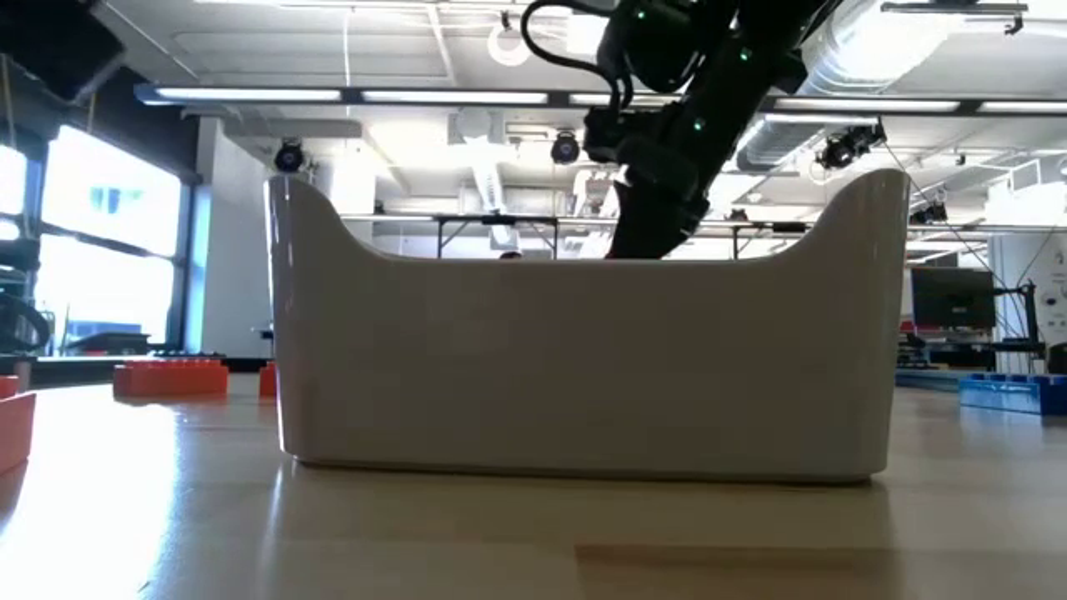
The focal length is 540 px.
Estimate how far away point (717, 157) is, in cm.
41.2
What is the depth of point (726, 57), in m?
0.402
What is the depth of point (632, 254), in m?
0.414
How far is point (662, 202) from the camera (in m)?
0.386
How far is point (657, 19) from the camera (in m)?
0.411
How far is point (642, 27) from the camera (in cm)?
41.3
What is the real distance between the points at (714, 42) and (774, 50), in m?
0.045
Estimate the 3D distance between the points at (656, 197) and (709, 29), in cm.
14.4
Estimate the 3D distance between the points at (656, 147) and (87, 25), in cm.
31.4
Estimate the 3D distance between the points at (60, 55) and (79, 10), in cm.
2.5
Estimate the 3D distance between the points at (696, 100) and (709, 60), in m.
0.033
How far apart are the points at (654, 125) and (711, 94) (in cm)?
4.6
